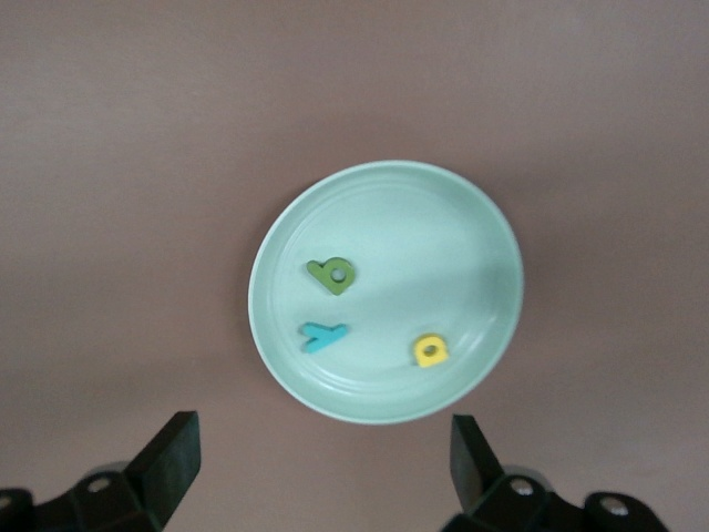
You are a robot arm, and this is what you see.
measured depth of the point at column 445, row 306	335 millimeters
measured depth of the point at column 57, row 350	311 millimeters
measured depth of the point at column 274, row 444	355 millimeters
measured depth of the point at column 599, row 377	377 millimeters
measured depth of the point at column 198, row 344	323 millimeters
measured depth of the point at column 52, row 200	283 millimeters
